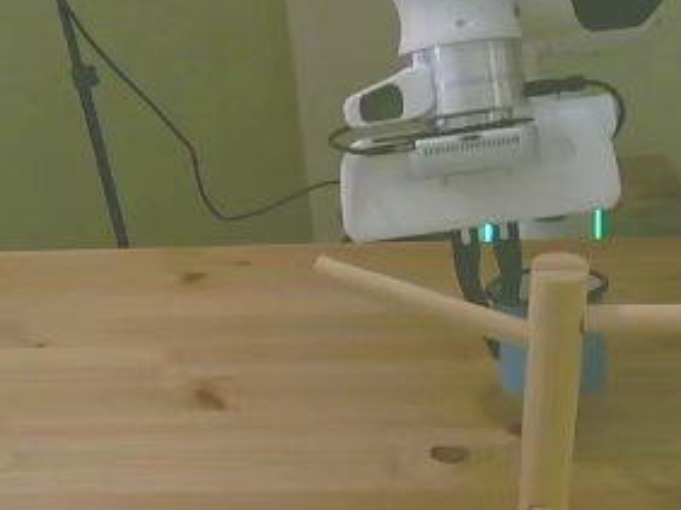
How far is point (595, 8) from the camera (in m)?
0.666
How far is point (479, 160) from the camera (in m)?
0.669
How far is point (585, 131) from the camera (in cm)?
65.7
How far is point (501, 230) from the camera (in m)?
0.681
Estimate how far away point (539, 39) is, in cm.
71.6
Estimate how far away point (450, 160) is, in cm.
67.1
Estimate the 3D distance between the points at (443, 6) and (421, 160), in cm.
10.6
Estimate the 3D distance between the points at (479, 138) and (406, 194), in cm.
6.5
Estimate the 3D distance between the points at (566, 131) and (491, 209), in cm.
7.4
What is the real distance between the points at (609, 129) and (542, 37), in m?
0.097
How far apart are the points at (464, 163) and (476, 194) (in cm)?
2.4
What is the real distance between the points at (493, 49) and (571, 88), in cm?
6.8
